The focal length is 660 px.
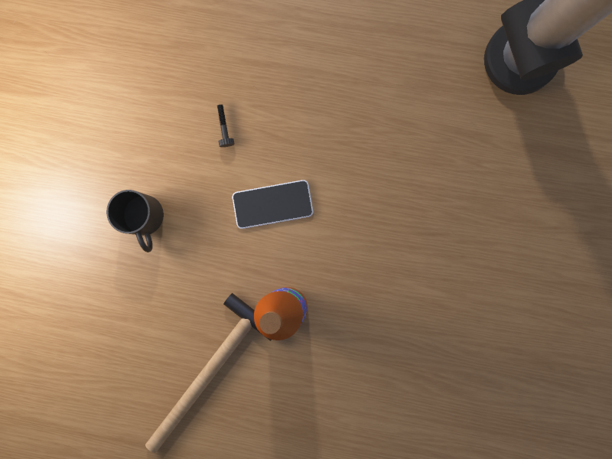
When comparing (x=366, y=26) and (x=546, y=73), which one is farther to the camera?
(x=366, y=26)

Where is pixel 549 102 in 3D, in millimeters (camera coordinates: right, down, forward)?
(450, -235, 1211)

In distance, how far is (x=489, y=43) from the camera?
1.189 m

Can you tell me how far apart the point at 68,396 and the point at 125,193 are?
1.317ft

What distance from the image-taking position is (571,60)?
42.56 inches

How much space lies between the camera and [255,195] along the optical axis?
1.224m

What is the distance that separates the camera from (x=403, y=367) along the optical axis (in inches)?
47.38

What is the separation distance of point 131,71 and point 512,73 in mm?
708

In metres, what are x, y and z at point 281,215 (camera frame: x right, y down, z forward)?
(-0.046, -0.026, 1.219)

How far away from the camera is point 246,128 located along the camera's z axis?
48.75 inches

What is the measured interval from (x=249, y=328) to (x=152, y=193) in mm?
314

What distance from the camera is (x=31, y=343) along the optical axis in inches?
48.88

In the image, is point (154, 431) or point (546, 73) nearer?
point (546, 73)

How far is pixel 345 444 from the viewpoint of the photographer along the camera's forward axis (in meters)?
1.203

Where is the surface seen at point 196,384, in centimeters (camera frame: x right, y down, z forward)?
(-20.0, 28.3, 119.7)

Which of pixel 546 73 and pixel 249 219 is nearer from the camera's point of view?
pixel 546 73

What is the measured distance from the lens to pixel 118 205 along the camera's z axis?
1199 mm

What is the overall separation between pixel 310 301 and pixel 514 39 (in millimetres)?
574

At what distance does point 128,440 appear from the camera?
1.224 meters

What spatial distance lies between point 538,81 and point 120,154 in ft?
2.573

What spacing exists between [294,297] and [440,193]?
35.4 cm
